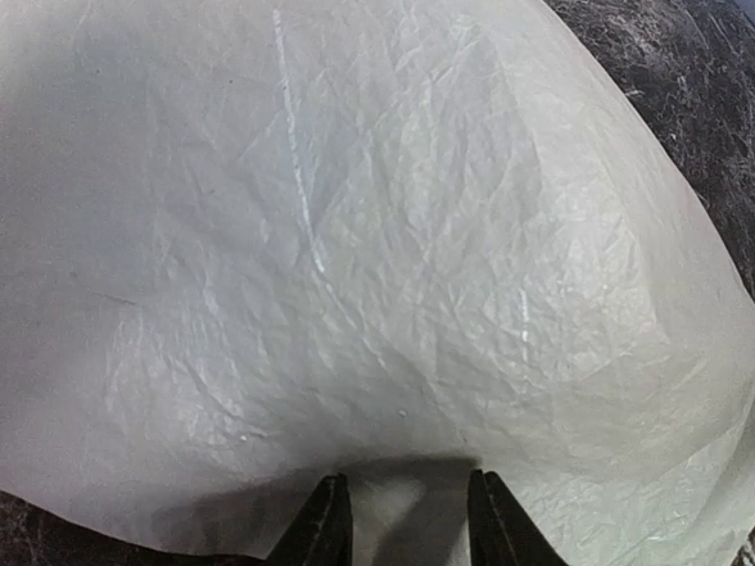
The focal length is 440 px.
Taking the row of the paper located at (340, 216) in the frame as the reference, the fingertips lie below it.
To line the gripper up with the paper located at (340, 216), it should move 0.7 in to the left and 2.1 in up.
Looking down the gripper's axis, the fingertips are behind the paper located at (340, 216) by 1.4 in.
